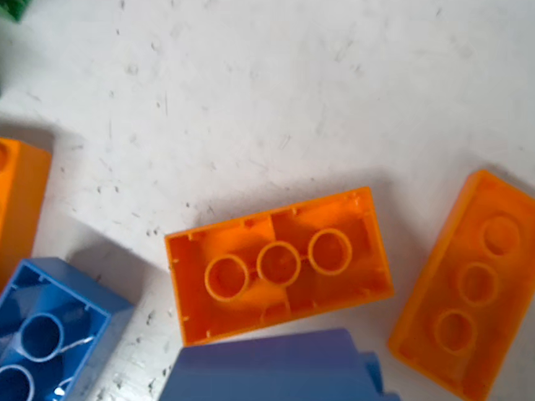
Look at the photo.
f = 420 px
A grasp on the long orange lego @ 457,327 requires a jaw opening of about 3.5 centimeters.
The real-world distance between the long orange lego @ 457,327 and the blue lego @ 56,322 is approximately 12.3 centimeters.
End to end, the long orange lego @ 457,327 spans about 6.4 centimeters.
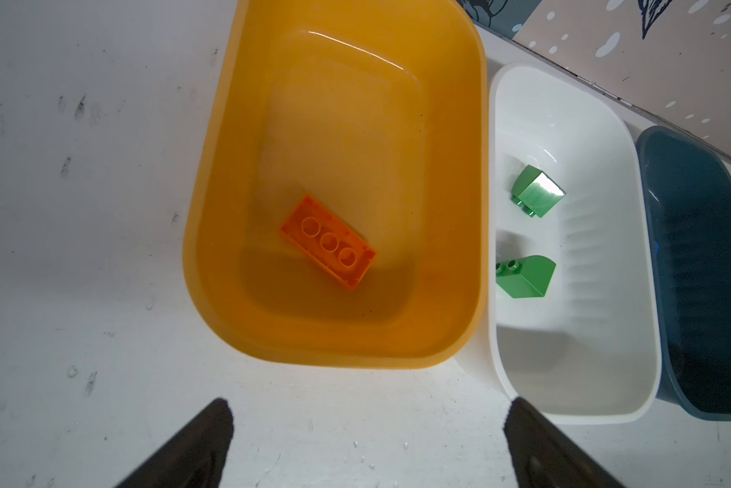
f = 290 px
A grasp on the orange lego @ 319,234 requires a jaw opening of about 3.3 centimeters.
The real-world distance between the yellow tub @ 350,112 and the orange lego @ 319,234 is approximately 10.4 centimeters.
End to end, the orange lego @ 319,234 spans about 6.3 centimeters.
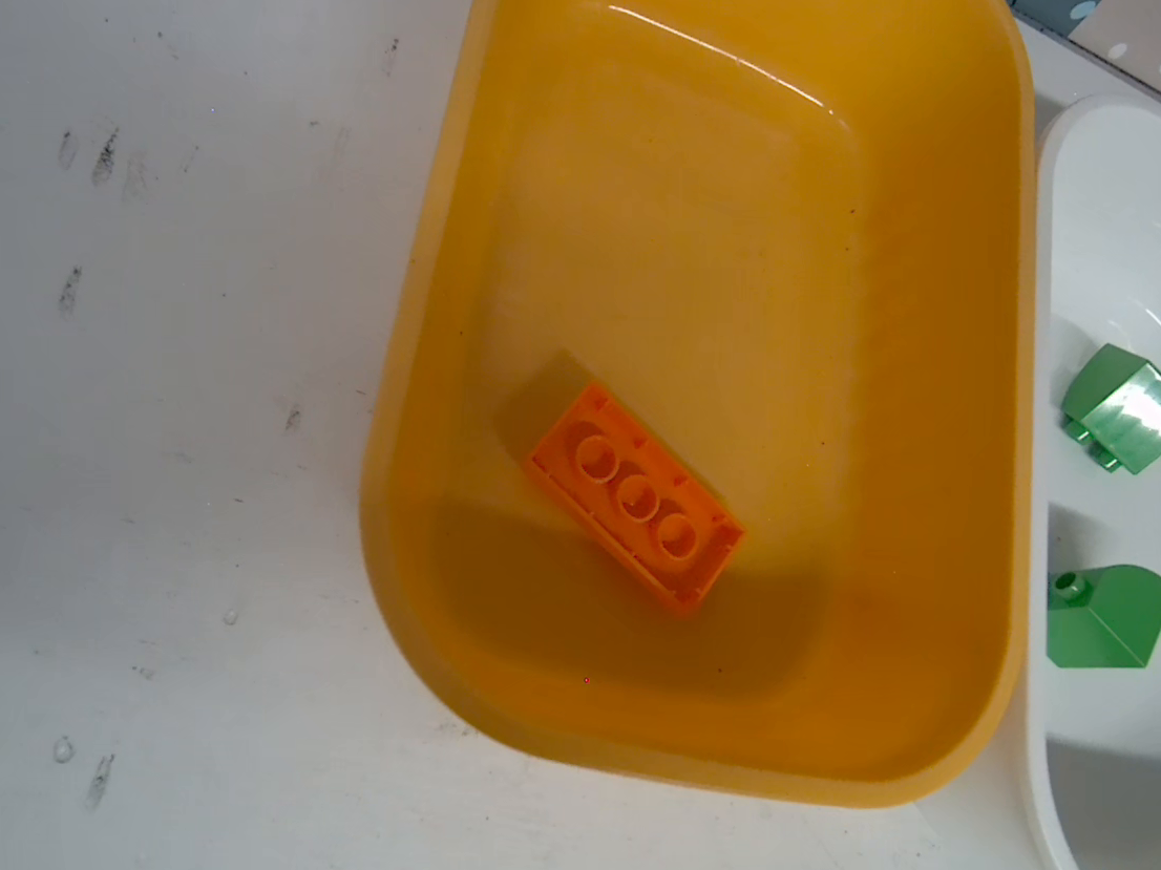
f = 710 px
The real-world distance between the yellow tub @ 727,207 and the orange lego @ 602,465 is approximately 10.7 centimeters.
